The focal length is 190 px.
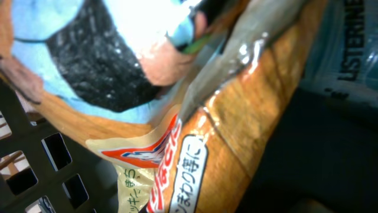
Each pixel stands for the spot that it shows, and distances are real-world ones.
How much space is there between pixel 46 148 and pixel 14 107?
3.3 centimetres

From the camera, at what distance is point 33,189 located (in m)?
0.12

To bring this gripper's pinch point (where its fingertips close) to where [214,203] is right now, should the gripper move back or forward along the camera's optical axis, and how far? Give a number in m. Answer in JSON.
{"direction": "back", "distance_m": 0.037}

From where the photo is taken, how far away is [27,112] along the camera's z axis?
0.12 meters

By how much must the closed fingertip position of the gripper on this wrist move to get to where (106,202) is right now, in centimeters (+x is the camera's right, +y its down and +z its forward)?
(-7.0, 4.7, 6.5)

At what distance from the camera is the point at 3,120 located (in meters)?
0.12

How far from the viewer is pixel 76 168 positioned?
14.4 cm

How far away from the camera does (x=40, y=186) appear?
12.7cm

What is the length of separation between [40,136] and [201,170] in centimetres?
12.8

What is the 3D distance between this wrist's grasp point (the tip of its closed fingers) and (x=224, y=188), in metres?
0.04

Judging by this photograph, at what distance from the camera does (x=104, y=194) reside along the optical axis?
0.16m

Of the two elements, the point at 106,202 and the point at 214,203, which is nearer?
the point at 214,203

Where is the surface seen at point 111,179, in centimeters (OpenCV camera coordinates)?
(-6.7, 6.2, 16.4)

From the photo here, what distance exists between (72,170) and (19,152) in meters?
0.04

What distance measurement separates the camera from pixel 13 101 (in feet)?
0.39

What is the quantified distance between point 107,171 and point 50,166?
0.138ft

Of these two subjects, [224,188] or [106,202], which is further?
[106,202]

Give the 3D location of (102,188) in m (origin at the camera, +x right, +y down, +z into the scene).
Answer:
(-0.073, 0.068, 0.158)

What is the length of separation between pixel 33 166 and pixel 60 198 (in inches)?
1.16

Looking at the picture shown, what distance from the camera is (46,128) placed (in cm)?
13.1

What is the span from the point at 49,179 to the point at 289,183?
0.15 meters

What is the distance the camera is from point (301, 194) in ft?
0.33

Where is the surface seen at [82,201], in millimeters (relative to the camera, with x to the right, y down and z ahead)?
(-84, 74, 148)
